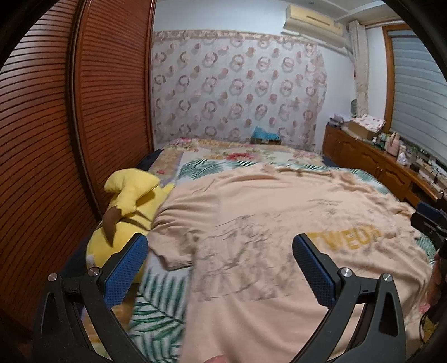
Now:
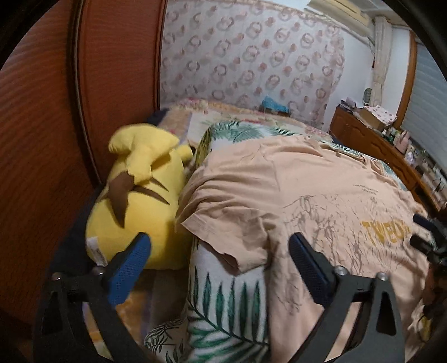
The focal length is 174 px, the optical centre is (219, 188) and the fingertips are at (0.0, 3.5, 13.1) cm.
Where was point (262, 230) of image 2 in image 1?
[189, 241]
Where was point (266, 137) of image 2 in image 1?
[224, 171]
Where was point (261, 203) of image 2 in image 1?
[198, 223]
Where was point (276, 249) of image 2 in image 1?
[196, 254]
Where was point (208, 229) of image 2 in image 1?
[157, 241]
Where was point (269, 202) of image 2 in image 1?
[205, 222]
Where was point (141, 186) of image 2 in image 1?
[127, 217]
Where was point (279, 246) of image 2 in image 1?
[198, 251]
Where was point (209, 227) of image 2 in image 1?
[158, 240]
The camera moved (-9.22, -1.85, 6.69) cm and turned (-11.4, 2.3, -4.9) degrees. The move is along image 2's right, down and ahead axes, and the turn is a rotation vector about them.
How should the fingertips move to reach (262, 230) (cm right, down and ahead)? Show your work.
In image 1: (189, 241)
Lens distortion: small
Without the rotation = (189, 241) rotated by (11.4, -2.3, 4.9) degrees = (180, 202)
Parallax in x = 180 - 262 = -82 px
Pixels from centre = 180 - 219 = -39 px
Depth = (focal length * move right - pixels from centre * move ahead) / parallax = (174 * (-9.22) - (-39) * 6.69) / (-82) = (-1604.28 - (-260.91)) / (-82) = -1343.37 / (-82) = 16.4 cm
Right of the camera ≈ 4.2 cm
Down from the camera ≈ 4.1 cm
From the fingertips = (right, down, depth) - fingertips = (4.2, 4.1, 16.4) - (0.0, 3.5, 13.1) = (4.2, 0.6, 3.3) cm
Between the fingers? no
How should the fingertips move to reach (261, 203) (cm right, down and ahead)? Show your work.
In image 1: (198, 223)
Lens distortion: small
Without the rotation = (198, 223) rotated by (11.4, -2.3, 4.9) degrees = (190, 186)
Parallax in x = 190 - 261 = -71 px
Pixels from centre = 190 - 219 = -29 px
Depth = (focal length * move right - pixels from centre * move ahead) / parallax = (174 * (-9.22) - (-29) * 6.69) / (-71) = (-1604.28 - (-194.01)) / (-71) = -1410.27 / (-71) = 19.9 cm
Right of the camera ≈ 5.0 cm
Down from the camera ≈ 1.8 cm
From the fingertips = (right, down, depth) - fingertips = (5.0, 1.8, 19.9) - (0.0, 3.5, 13.1) = (5.0, -1.7, 6.8) cm
Between the fingers? no
